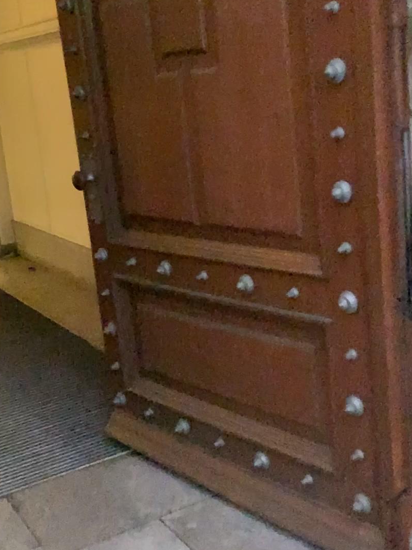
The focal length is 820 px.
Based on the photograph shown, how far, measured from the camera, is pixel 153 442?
9.91ft

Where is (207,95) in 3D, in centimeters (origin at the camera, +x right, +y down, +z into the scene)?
(0, -54, 244)

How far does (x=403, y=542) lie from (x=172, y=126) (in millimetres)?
1408

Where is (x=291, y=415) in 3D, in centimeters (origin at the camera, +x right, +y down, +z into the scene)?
(26, 42, 250)

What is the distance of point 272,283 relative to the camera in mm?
2421

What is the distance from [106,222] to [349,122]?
1.23 metres

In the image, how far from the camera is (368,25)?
1.93m

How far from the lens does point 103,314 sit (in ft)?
10.5

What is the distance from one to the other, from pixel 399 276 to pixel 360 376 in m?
0.34

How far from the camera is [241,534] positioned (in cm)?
253

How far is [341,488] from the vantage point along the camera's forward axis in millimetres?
2402

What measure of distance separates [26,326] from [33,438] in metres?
1.49

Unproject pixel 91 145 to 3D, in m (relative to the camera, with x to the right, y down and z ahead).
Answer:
(-0.42, -0.48, 3.02)

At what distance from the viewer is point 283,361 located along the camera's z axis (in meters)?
2.46

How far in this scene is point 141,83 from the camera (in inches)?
106

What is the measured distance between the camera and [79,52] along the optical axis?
9.59 ft
